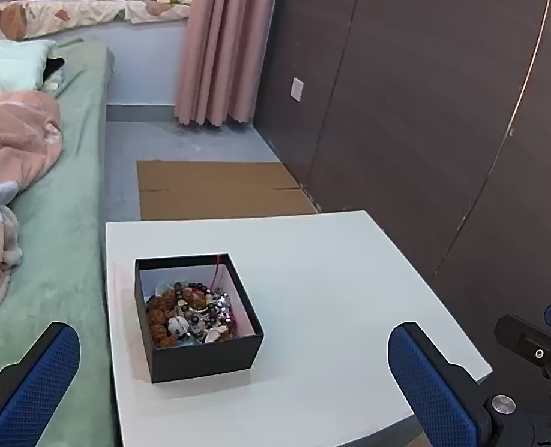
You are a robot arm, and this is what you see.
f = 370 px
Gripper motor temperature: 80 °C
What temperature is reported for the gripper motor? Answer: The reported gripper motor temperature is 80 °C.
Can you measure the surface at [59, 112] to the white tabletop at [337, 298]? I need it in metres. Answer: 0.65
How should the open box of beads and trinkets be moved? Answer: It should be kept level and moved slowly so that its contents do not spill.
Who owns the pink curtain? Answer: The photo does not show who owns the pink curtain, so I cannot tell.
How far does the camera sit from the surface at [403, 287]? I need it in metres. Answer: 0.51
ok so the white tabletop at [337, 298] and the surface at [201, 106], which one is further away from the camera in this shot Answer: surface at [201, 106]
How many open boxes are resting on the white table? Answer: One open box.
